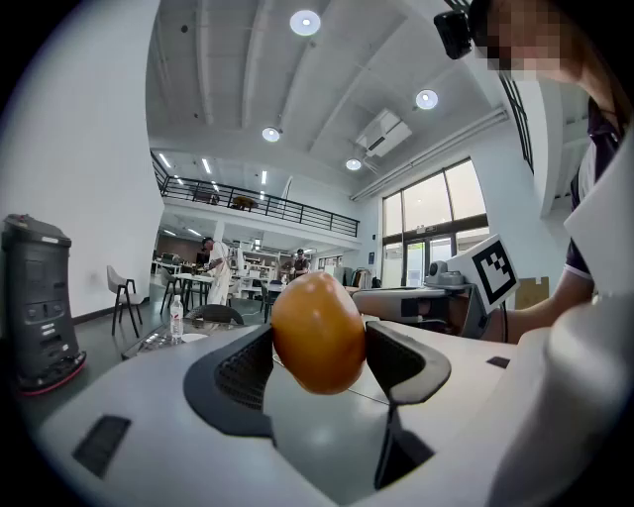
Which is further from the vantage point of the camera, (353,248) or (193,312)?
(353,248)

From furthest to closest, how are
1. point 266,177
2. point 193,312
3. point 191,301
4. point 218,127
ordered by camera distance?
point 266,177 > point 218,127 > point 191,301 > point 193,312

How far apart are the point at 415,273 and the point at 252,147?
705.9cm

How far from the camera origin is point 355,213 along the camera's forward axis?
655.1 centimetres

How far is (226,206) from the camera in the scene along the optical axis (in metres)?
4.46

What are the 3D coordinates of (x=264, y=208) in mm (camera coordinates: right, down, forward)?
(-1982, -1648, 5261)

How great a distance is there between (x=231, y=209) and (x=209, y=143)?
2.92m

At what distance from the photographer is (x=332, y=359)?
104mm

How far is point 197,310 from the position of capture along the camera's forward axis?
3.539 ft

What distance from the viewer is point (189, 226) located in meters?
5.27

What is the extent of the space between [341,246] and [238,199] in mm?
4172

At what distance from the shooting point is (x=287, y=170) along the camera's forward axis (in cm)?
524.1

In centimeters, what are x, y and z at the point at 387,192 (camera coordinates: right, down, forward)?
(262.7, -228.3, 515.3)

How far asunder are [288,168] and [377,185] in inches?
135.87

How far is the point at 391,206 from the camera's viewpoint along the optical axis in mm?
5166

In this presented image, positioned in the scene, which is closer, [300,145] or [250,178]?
[300,145]

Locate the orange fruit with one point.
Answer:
[317, 334]

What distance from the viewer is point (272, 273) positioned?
494.9cm
